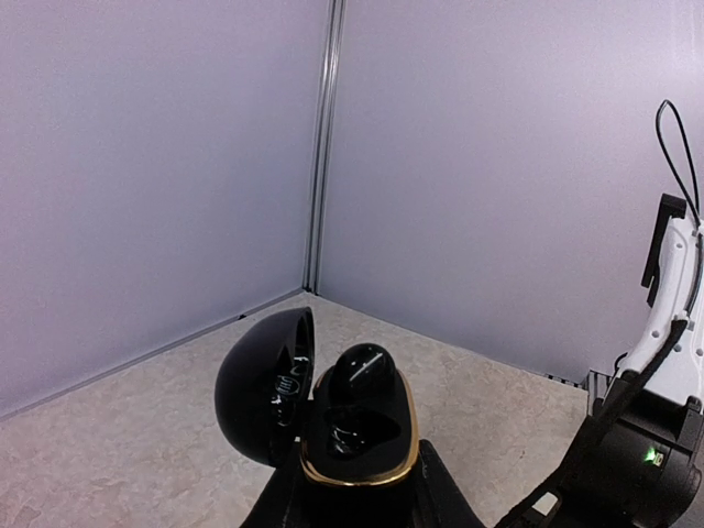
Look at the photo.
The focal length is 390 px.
For this image, is the camera closer to the surface at column 402, row 220 or not, when compared with the surface at column 485, row 402? Return JSON.
Answer:
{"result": false}
Taking depth into account, what's the distance between the surface at column 64, row 168 and the surface at column 622, row 52, in meters? Return JSON.
Answer:
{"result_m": 0.985}
Measured from the camera, is the surface at column 64, row 168 farther than the surface at column 107, row 316? Return JSON.
Answer:
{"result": false}
Which one is closer to the lens, the surface at column 622, row 52 or the surface at column 28, row 219, in this image? Return JSON.
Answer:
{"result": "surface at column 28, row 219"}
Give the depth of the surface at column 252, row 373 relative to the camera. Use meters. Return JSON.
Answer:
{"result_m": 0.086}
Please compute the straight-line distance between the surface at column 402, row 220 and the surface at column 107, row 316. Use meters. Return JSON.
Answer:
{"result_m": 0.647}
Let me check the distance from the surface at column 485, row 402 to the surface at column 252, row 373. Use meters. Return JSON.
Answer:
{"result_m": 0.618}
